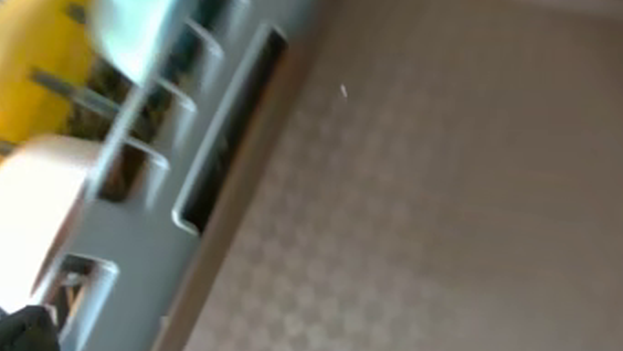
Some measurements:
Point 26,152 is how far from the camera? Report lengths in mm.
348
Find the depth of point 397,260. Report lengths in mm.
347
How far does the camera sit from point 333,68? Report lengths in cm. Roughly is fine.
40
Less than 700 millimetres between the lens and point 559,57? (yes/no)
Yes
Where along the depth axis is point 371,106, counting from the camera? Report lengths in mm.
382
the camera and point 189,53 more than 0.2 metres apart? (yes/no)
Yes
